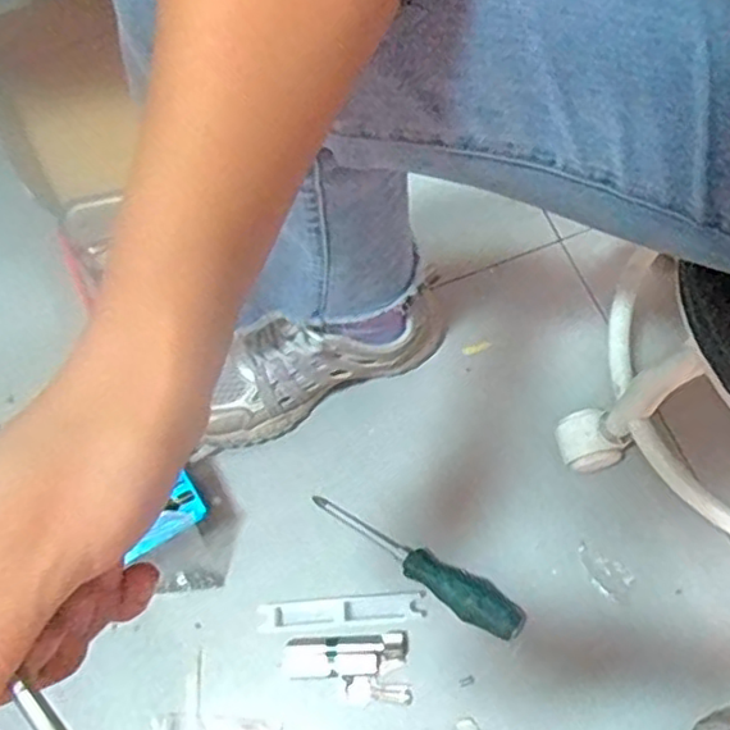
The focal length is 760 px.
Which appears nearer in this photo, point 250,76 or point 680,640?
point 250,76

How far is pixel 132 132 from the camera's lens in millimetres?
817

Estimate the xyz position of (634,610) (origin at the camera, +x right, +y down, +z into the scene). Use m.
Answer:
(0.215, 0.195, 0.590)

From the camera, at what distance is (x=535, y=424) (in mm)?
651

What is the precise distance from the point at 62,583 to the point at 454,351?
20.77 inches

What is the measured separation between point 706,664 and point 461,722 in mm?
195

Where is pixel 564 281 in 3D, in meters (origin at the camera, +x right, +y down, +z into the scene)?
(0.188, -0.079, 0.700)

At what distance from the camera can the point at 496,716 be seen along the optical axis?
1.863ft

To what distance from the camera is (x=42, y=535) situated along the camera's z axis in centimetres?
18.8

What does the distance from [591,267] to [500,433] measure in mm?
185

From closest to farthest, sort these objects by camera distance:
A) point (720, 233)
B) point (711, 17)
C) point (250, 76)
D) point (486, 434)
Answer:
point (250, 76)
point (711, 17)
point (720, 233)
point (486, 434)

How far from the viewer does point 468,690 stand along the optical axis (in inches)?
22.69

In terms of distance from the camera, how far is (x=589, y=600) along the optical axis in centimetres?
59.5

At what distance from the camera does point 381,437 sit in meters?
0.665

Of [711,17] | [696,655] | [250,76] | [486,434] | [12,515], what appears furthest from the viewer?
[486,434]

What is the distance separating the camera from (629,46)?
0.321m

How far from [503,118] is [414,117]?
0.042 metres

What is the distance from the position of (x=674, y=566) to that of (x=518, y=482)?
0.463 feet

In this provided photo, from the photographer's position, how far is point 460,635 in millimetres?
590

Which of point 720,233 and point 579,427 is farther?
point 579,427

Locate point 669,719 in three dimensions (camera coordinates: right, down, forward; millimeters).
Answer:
(230, 268, 559)

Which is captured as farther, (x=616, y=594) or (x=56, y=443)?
(x=616, y=594)

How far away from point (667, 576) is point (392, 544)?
0.735ft
